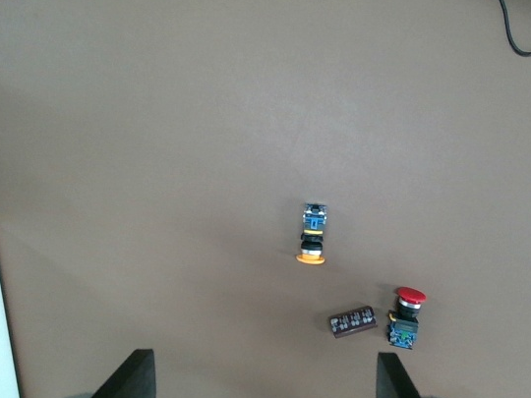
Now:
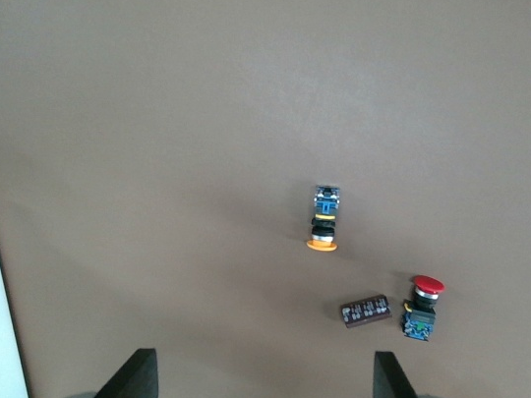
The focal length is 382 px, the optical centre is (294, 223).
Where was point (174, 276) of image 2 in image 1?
[170, 290]
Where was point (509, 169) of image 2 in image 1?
[482, 187]
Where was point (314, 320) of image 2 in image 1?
[304, 331]
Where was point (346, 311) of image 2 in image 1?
[334, 321]
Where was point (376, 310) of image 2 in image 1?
[362, 320]
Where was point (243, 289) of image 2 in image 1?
[236, 302]
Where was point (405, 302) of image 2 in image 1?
[390, 312]
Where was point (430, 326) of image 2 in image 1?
[413, 335]
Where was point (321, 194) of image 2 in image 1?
[309, 210]
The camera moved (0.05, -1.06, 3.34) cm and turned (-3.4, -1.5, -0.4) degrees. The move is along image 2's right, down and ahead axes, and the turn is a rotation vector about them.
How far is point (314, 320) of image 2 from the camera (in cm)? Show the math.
In image 1: (304, 331)
Lens distortion: small
Corrected for the turn = (304, 331) rotated by (3.4, 1.5, 0.4) degrees = (313, 307)
Shift in y = 307 - 320 = -13 px
Pixels from centre = 307 - 223 = 84 px
Depth = (focal length * move down - pixels from centre * move ahead) / shift = (382 * (-1.06) - 84 * 3.34) / (-13) = (-404.92 - 280.56) / (-13) = -685.48 / (-13) = 52.7 cm
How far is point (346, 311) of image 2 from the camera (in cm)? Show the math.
In image 1: (334, 321)
Lens distortion: small
Corrected for the turn = (334, 321) rotated by (3.4, 1.5, 0.4) degrees = (343, 298)
Shift in y = 298 - 311 = -13 px
Pixels from centre = 298 - 223 = 75 px
Depth = (focal length * move down - pixels from centre * move ahead) / shift = (382 * (-1.06) - 75 * 3.34) / (-13) = (-404.92 - 250.5) / (-13) = -655.42 / (-13) = 50.4 cm
